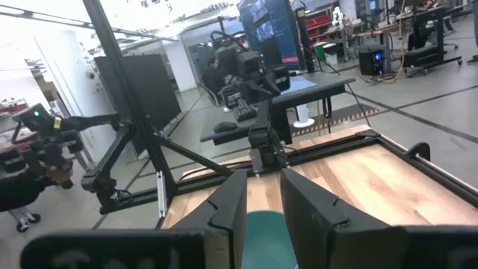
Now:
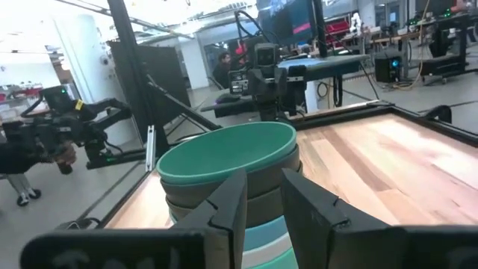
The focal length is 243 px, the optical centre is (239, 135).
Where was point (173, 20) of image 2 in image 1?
[155, 25]
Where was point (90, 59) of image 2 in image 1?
[76, 74]
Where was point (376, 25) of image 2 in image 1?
[357, 15]
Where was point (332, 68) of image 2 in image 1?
[321, 91]
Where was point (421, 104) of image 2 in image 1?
[404, 98]
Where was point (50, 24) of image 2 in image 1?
[31, 42]
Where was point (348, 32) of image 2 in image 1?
[330, 25]
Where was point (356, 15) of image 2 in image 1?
[337, 8]
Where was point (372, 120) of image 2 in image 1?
[361, 152]
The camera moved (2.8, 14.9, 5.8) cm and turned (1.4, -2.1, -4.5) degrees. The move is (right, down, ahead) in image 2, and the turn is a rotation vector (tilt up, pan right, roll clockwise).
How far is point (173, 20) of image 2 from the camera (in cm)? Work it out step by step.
In image 1: (155, 25)
Lens distortion: small
With the camera's turn undone = (155, 25) rotated by (-1.4, 2.1, 4.5) degrees = (174, 28)
Shift in y = 28 - 20 = 8 px, too small to triangulate
Depth ≈ 491.7 cm
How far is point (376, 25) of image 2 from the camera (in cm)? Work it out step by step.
In image 1: (357, 15)
Lens distortion: small
With the camera's turn undone = (357, 15) rotated by (-1.4, 2.1, 4.5) degrees = (376, 30)
Shift in y = 30 - 25 = 5 px, too small to triangulate
Depth ≈ 470.3 cm
